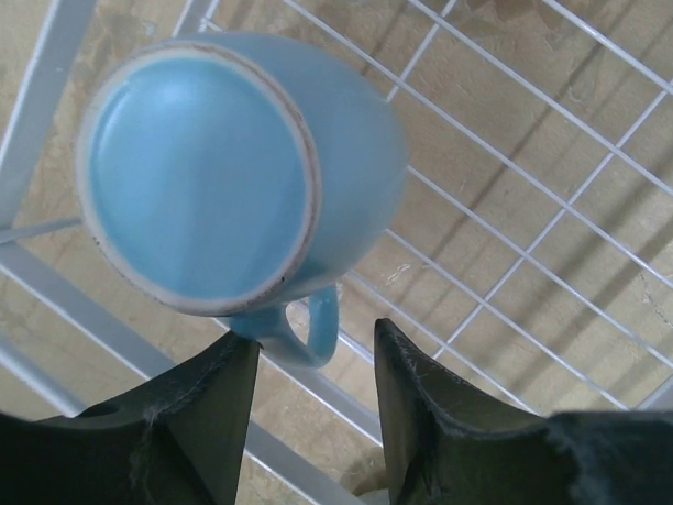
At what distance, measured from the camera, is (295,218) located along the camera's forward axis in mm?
97

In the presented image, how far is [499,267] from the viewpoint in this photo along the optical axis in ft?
0.74

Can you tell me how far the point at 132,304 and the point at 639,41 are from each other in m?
0.31

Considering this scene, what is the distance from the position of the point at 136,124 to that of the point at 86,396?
285 millimetres

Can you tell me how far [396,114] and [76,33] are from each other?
0.14 m

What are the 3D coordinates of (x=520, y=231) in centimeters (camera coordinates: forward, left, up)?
(22.0, -9.5, 1.1)

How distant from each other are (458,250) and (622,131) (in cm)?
9.5

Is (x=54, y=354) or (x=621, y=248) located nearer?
(x=621, y=248)

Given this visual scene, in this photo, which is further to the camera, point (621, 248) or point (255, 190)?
point (621, 248)

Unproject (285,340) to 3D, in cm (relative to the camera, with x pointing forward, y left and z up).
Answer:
(13.3, 1.6, -2.7)

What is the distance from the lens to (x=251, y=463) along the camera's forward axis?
0.29 m

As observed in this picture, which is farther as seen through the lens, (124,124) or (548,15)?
(548,15)

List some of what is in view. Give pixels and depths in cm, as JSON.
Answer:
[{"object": "light blue mug", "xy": [241, 165], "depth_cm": 9.6}]

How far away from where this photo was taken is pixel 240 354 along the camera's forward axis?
0.12 m

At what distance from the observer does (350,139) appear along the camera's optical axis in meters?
0.12

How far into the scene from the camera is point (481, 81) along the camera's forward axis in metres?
0.21

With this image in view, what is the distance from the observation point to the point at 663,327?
0.22 meters

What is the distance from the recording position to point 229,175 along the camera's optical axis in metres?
0.10
